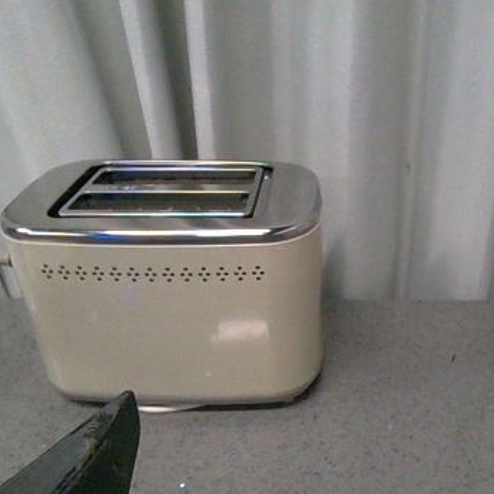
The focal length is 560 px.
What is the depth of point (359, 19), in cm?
51.6
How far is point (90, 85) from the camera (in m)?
0.554
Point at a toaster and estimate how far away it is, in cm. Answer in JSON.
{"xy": [168, 275], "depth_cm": 42.2}
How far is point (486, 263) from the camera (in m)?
0.647
